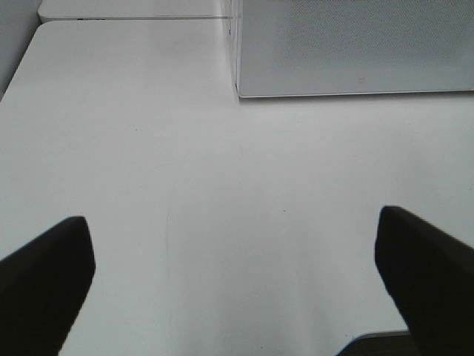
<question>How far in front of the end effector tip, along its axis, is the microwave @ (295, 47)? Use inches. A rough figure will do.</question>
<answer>16</answer>
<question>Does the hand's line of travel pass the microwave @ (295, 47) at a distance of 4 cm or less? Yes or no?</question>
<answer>No</answer>
